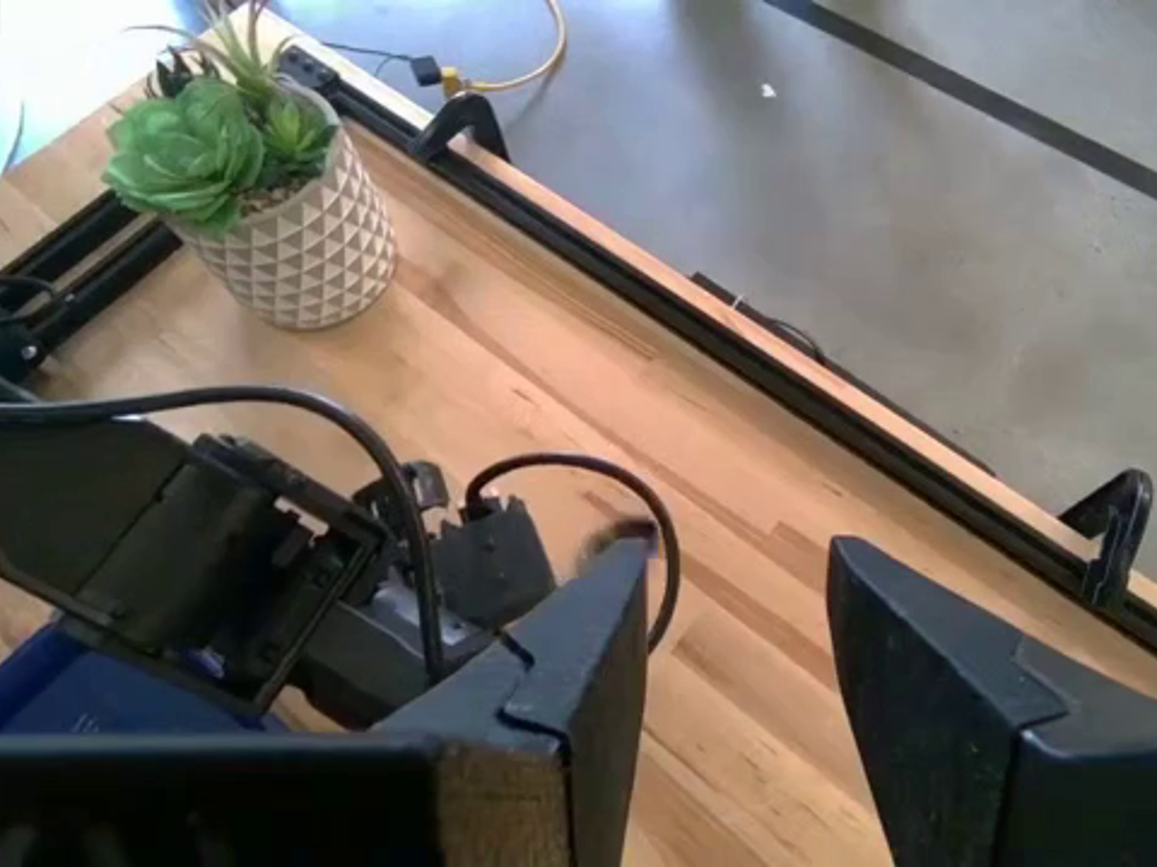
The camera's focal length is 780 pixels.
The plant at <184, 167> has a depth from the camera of 47.0cm.
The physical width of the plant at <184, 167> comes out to 9.7cm.
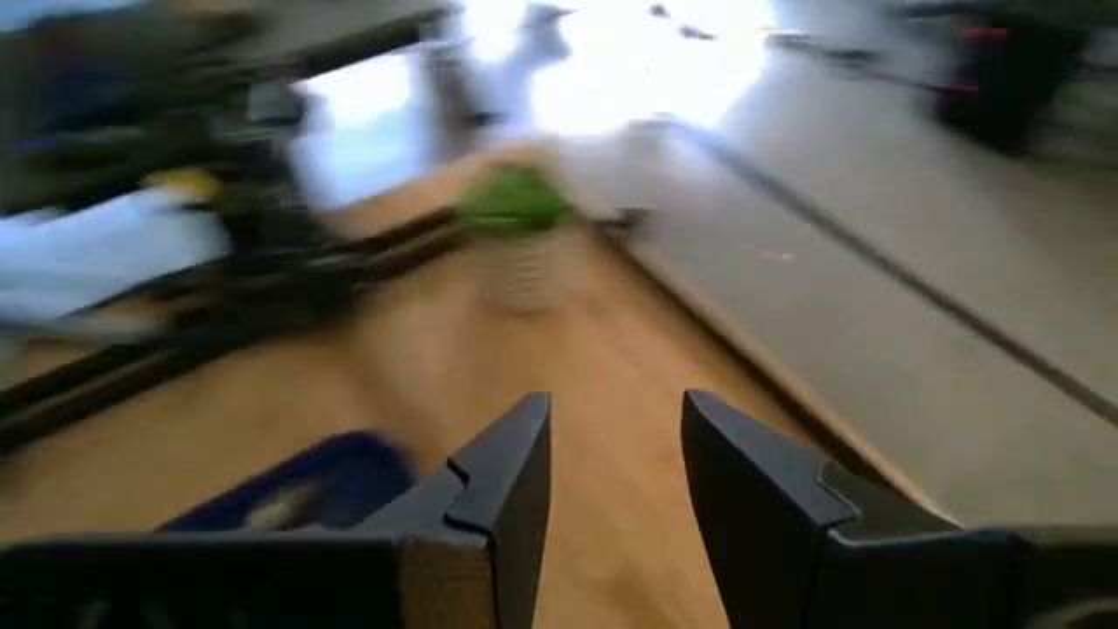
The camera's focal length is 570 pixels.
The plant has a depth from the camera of 65.3cm.
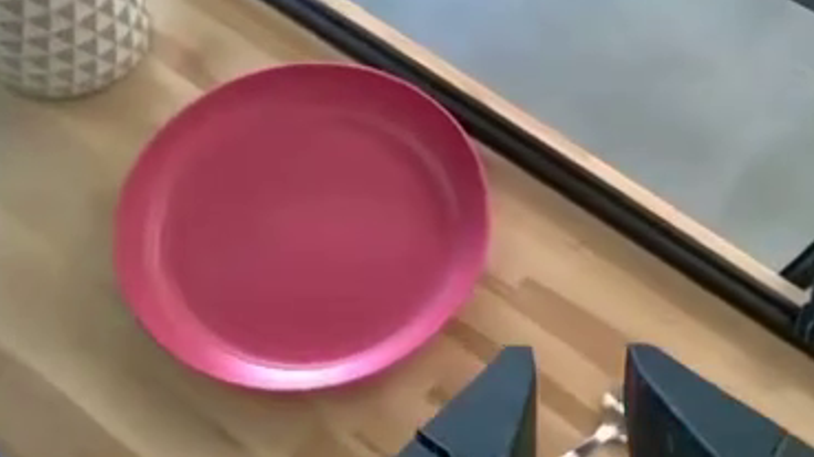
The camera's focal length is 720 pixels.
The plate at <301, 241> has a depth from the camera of 51.6cm.
